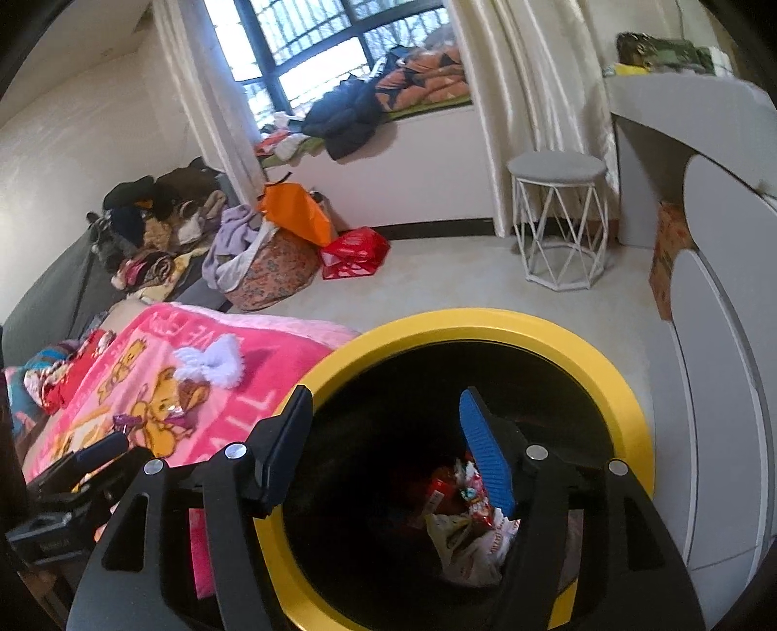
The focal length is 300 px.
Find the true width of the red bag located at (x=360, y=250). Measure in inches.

14.2 in

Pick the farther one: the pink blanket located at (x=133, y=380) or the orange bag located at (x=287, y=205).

The orange bag

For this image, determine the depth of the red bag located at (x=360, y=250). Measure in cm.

144.5 cm

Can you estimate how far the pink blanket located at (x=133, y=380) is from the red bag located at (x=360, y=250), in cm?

119.6 cm

